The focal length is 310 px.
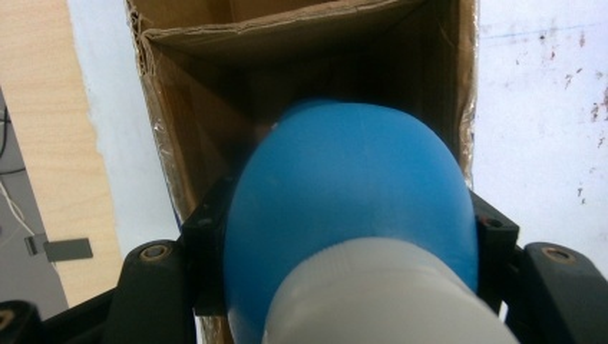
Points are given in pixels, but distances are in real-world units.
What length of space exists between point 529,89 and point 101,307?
1.025 feet

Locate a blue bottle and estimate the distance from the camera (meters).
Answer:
(352,201), 0.068 meters

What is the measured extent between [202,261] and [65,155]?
289mm

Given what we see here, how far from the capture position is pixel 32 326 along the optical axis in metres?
0.057

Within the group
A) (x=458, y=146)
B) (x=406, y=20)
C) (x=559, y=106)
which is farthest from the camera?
(x=559, y=106)

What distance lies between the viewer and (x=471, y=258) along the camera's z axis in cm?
7.5

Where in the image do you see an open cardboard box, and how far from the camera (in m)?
(187, 36), 0.093 m

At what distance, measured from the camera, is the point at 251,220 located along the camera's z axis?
0.072 meters

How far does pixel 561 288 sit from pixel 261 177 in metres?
0.064

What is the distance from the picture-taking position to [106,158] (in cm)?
27.8

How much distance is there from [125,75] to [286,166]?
25.1 centimetres

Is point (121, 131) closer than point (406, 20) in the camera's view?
No

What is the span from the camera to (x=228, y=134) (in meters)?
0.174

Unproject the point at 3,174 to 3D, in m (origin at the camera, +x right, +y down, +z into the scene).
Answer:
(-0.731, 0.003, 0.753)

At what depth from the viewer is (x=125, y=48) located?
256 millimetres

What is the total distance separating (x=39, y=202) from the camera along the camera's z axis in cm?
29.7

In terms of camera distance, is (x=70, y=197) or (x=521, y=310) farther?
(x=70, y=197)

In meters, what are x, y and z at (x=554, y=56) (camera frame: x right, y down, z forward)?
(0.202, -0.094, 0.249)

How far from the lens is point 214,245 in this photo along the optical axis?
0.075m
